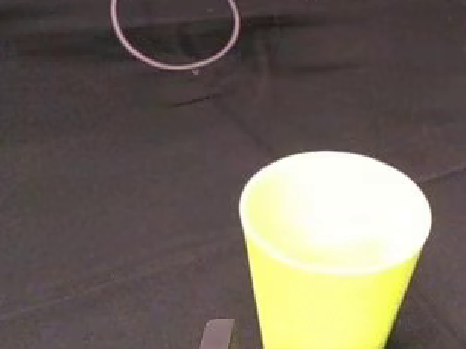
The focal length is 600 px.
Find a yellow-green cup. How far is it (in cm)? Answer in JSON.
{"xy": [335, 223], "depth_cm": 23.4}
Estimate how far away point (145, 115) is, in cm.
40.0
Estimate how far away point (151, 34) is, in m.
0.51
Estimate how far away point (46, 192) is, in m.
0.33
